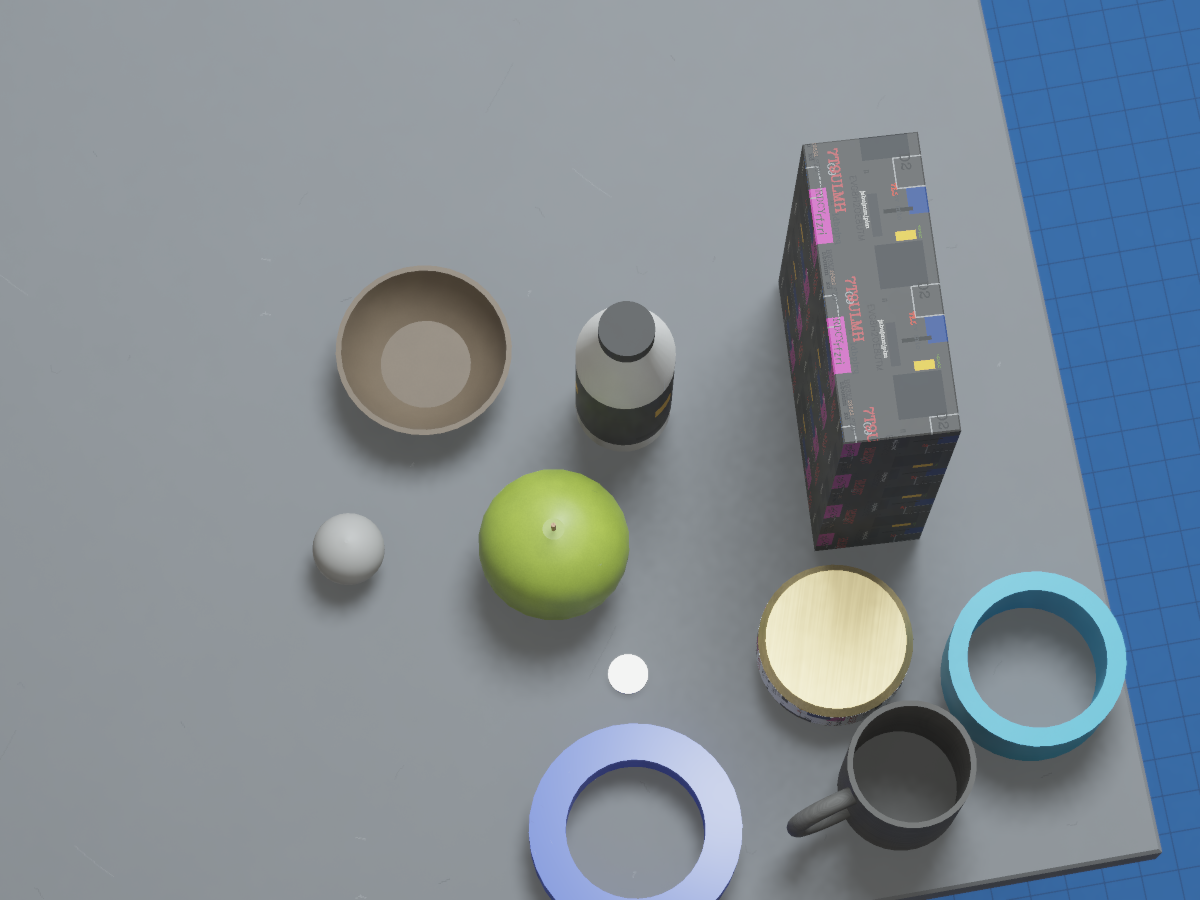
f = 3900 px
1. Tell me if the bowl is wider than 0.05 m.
Yes.
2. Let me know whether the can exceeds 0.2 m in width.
No.
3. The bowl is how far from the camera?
Close to 2.20 m.
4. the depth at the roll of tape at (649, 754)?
The depth is 2.12 m.
